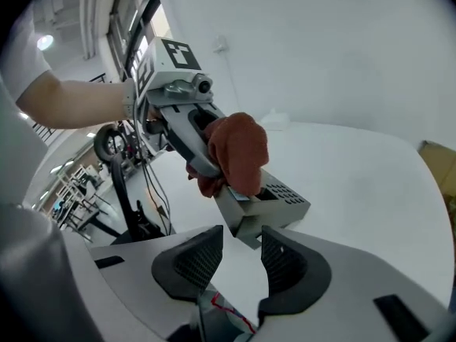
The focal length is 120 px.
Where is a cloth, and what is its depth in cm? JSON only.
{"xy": [237, 140], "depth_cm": 10.3}
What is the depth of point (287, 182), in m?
0.253
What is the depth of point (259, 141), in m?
0.102
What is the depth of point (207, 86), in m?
0.149
